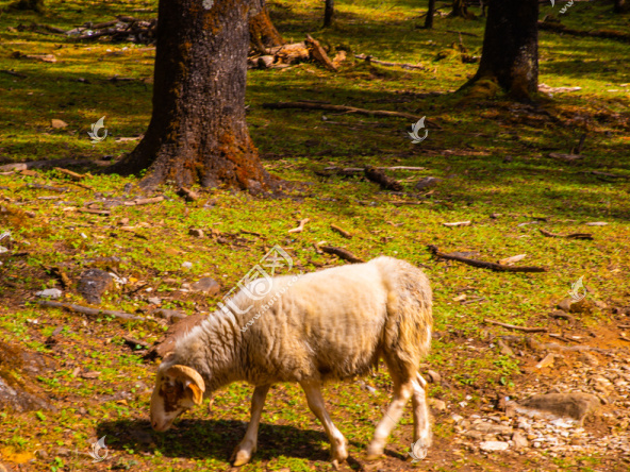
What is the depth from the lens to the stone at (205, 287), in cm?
795.7
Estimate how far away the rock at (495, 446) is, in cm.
589.1
